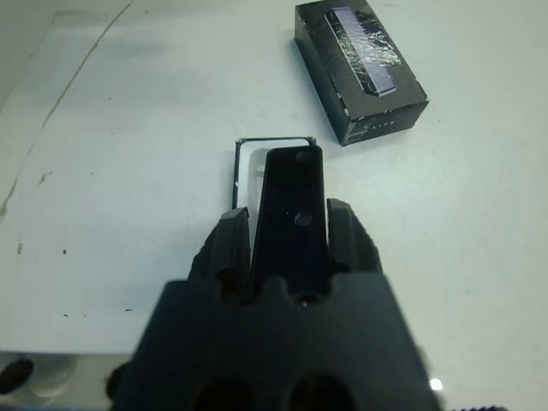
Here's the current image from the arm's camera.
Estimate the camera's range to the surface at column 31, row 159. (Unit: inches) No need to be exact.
In camera coordinates, the surface at column 31, row 159 has a depth of 7 in.

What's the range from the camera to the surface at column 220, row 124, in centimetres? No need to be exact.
The surface at column 220, row 124 is at a depth of 19 cm.

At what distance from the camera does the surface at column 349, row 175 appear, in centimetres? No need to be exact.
The distance from the camera to the surface at column 349, row 175 is 17 cm.

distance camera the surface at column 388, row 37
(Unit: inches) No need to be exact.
The distance between the lens and the surface at column 388, row 37 is 7 in.

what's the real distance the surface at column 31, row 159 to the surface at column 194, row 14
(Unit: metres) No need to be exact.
The distance from the surface at column 31, row 159 to the surface at column 194, row 14 is 0.18 m.

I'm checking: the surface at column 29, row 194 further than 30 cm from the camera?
No

